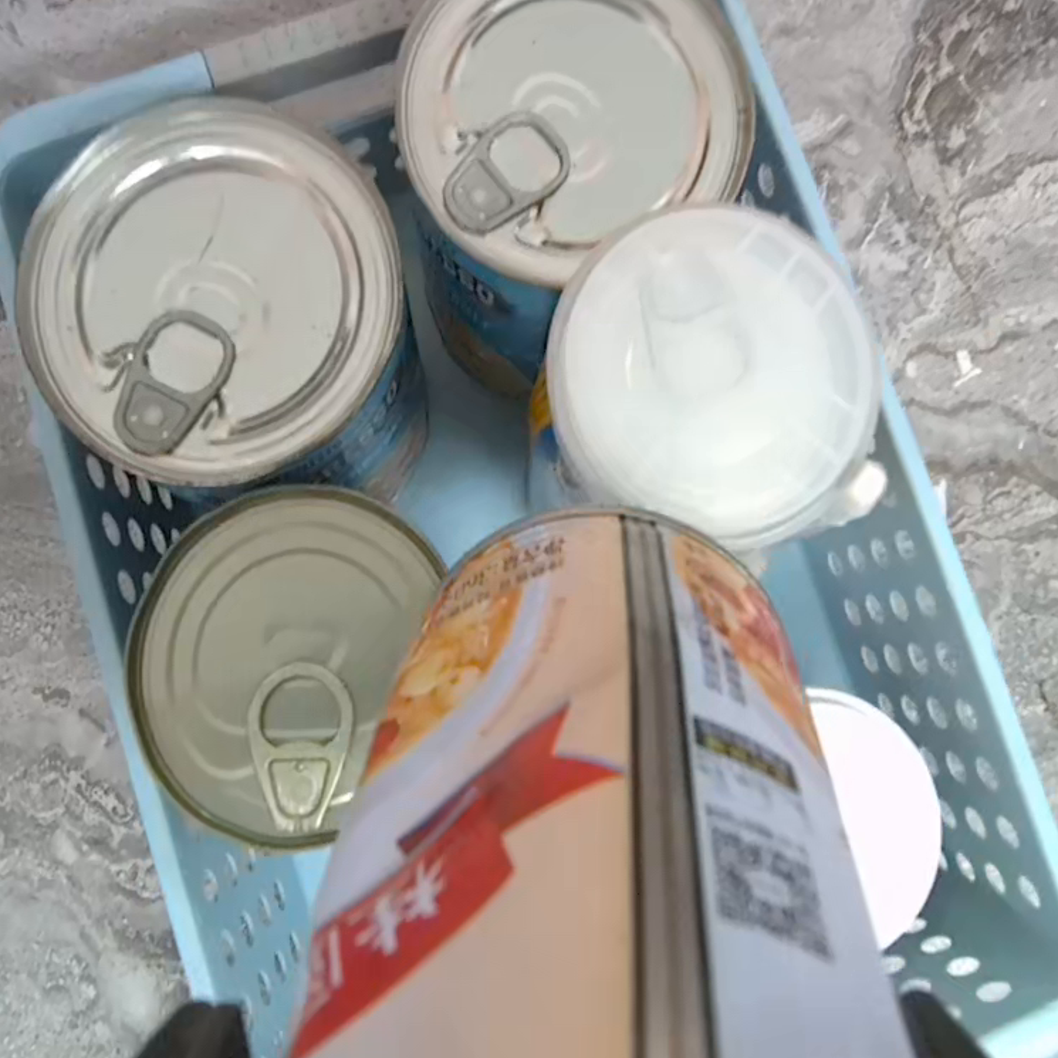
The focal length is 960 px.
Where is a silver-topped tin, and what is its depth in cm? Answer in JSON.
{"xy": [213, 306], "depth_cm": 20.5}
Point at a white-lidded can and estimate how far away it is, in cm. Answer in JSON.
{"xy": [706, 406], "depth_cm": 17.5}
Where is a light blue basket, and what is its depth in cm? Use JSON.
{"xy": [876, 601], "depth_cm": 28.0}
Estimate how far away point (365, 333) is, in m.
0.21
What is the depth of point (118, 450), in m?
0.20
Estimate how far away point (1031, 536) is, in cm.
36.4
